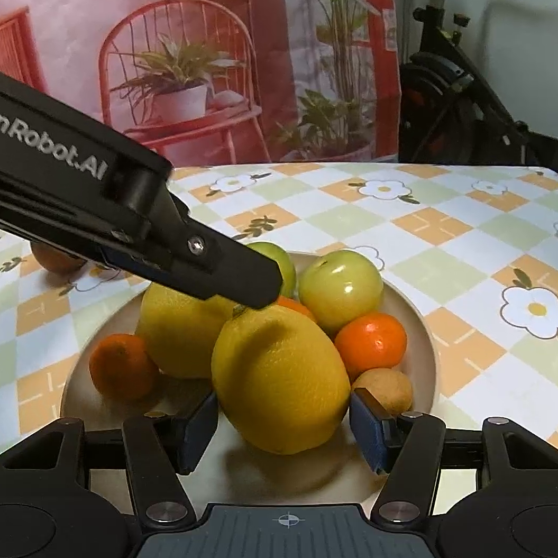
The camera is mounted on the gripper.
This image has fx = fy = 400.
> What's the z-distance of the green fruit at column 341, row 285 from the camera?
203 mm
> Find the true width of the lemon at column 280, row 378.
44 mm
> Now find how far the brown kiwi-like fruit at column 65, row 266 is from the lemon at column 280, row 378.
291 mm
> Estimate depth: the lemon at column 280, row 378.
124 mm
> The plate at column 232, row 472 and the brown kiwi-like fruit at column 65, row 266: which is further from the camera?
the brown kiwi-like fruit
